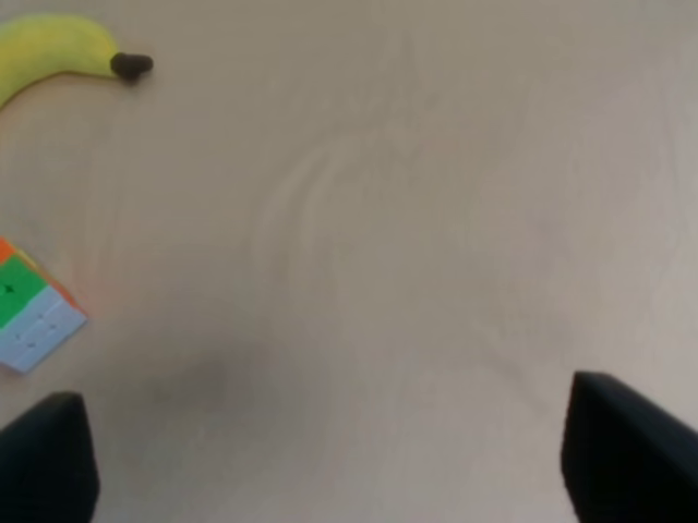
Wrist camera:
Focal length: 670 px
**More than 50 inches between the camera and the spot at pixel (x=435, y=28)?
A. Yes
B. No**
B

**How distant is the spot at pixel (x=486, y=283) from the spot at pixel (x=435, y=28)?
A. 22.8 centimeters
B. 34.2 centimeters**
A

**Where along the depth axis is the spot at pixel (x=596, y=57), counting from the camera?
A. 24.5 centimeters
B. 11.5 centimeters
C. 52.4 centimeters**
C

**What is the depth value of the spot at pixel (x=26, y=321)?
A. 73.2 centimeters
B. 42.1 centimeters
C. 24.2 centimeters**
B

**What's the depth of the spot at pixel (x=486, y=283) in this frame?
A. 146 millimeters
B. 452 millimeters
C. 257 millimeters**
B

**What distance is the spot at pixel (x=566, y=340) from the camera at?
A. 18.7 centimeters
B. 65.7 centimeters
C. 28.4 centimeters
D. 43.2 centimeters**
D

